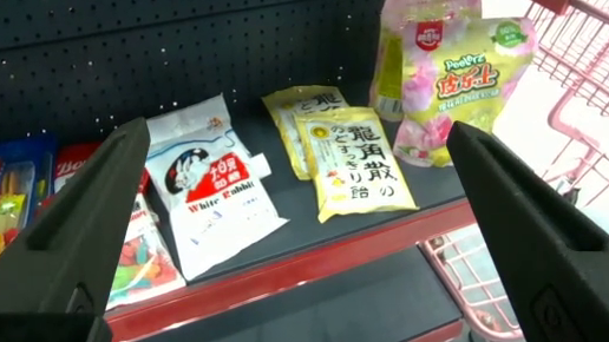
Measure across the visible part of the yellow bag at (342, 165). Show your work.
Actual size ≈ 12.3 cm
Opposite edges: (310, 173), (391, 154)
Apparent size = √((391 - 310)² + (173 - 154)²) = 83 px
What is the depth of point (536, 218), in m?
0.086
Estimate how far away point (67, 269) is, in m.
0.077
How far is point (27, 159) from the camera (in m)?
0.532
